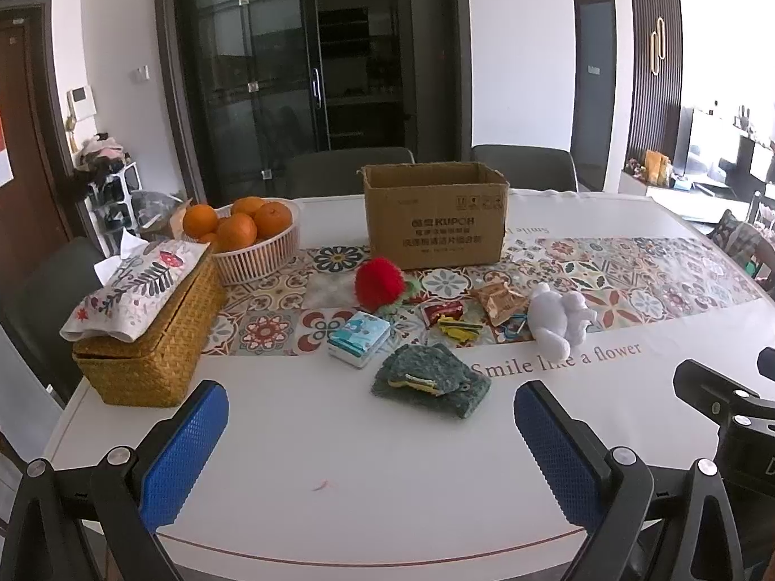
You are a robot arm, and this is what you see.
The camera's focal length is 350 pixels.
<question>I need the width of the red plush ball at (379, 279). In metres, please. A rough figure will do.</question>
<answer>The red plush ball at (379, 279): about 0.07 m.</answer>
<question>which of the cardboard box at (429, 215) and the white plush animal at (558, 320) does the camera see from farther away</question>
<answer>The cardboard box is the farther one.</answer>
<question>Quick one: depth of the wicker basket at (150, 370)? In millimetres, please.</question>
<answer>341 mm or so.</answer>
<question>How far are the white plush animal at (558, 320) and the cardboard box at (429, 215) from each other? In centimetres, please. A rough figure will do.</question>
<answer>I'd say 25 cm.</answer>
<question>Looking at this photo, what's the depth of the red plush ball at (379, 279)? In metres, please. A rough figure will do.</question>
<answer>Somewhere near 0.48 m.</answer>
